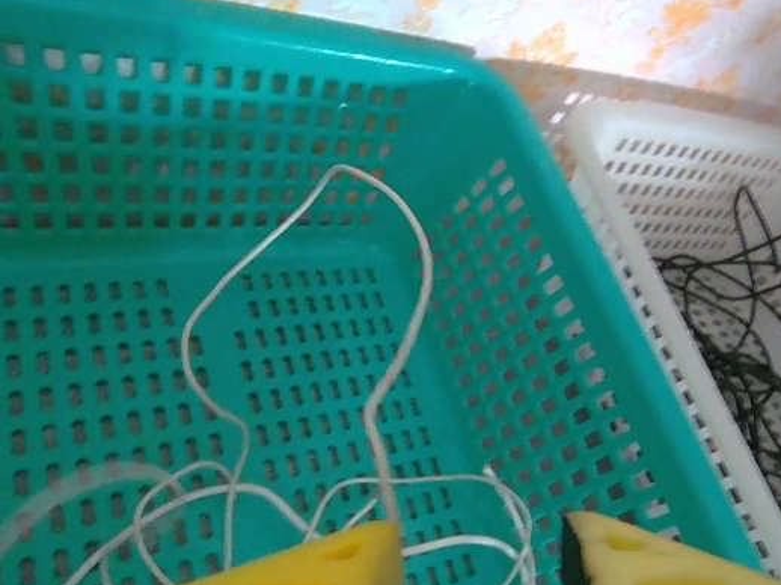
Someone facing the camera is told to glance toward the white basket @ (661, 168). With 12 o'clock straight ahead, should they glance nearer 9 o'clock or 3 o'clock?
=> 9 o'clock
If I pad the canvas so the teal basket @ (172, 122) ends up centred, which side needs the extra padding, right or left?
=> left
